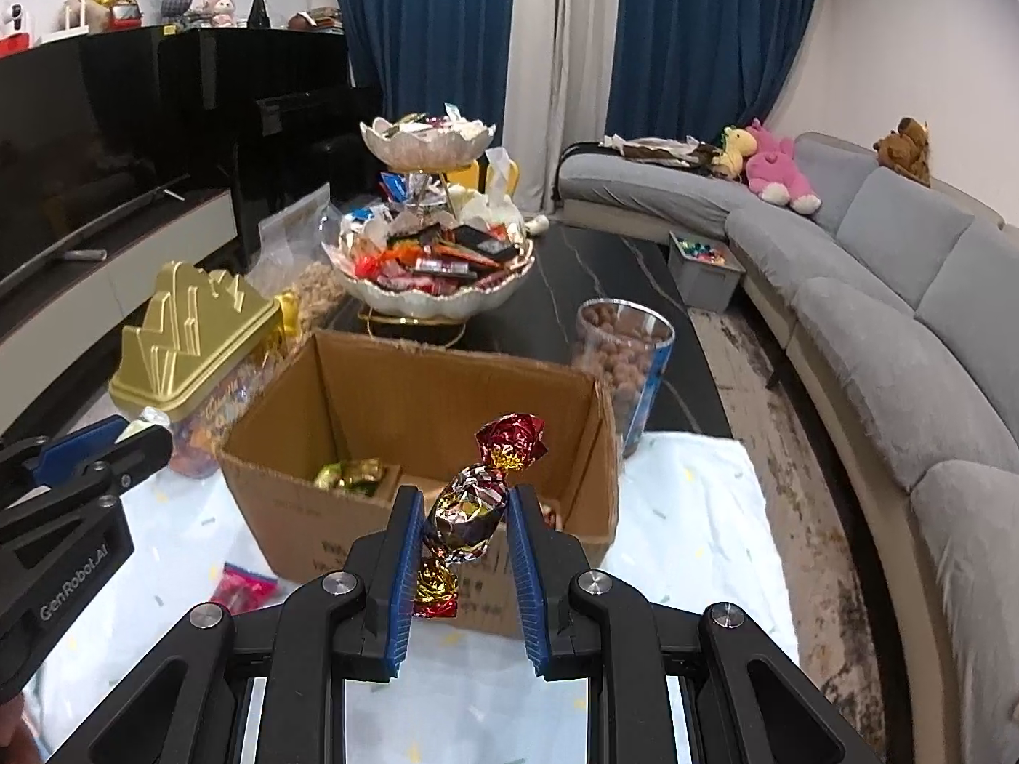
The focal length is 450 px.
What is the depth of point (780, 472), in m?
0.935
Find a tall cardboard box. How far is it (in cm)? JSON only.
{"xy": [411, 405], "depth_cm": 36.9}
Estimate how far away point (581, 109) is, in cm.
219.2
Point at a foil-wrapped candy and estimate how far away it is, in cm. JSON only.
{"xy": [467, 511], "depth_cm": 11.0}
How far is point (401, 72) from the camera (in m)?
2.168
